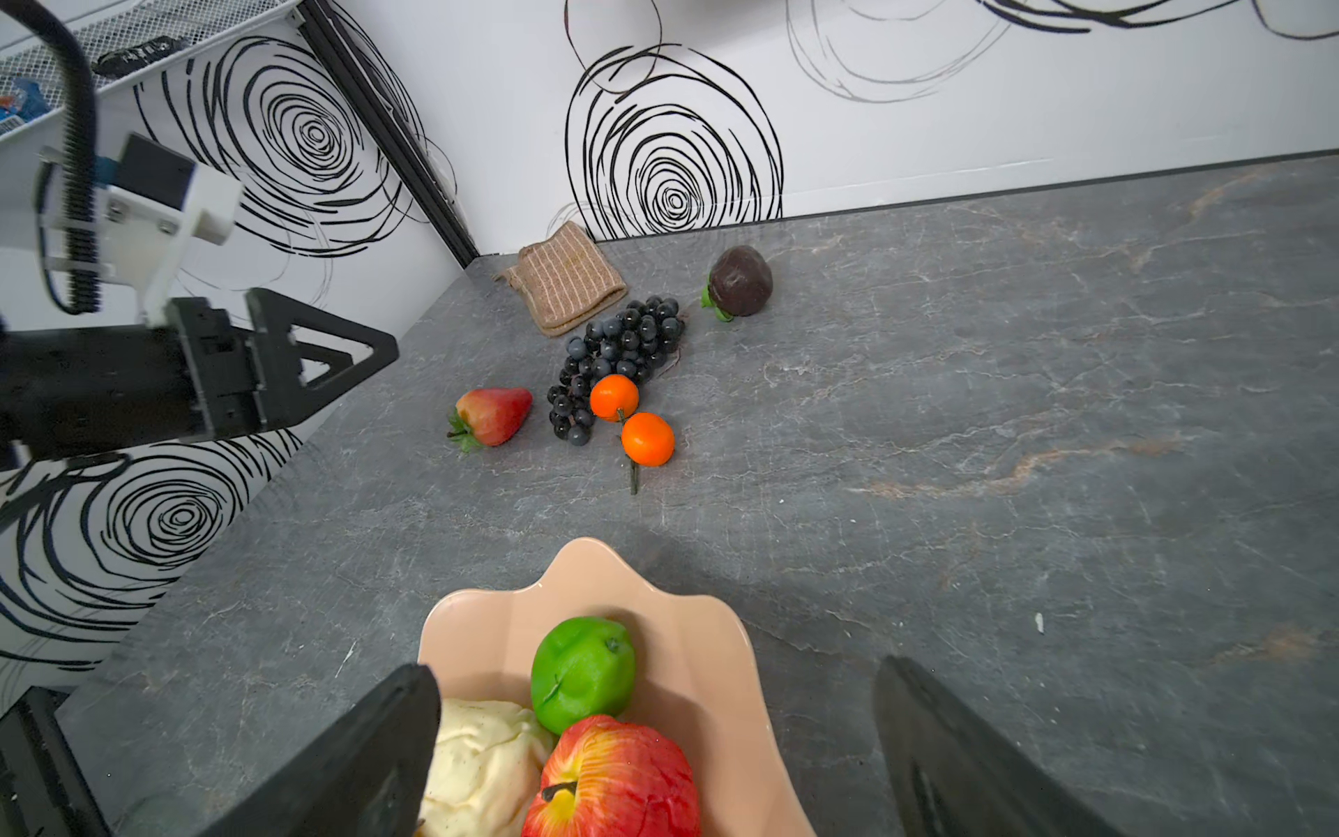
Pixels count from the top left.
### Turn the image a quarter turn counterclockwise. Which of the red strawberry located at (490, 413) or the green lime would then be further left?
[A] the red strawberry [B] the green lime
A

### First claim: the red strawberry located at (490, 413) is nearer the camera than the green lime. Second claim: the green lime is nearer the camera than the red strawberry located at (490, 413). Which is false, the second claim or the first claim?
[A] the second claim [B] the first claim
B

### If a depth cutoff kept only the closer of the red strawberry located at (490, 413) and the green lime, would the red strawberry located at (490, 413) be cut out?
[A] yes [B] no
A

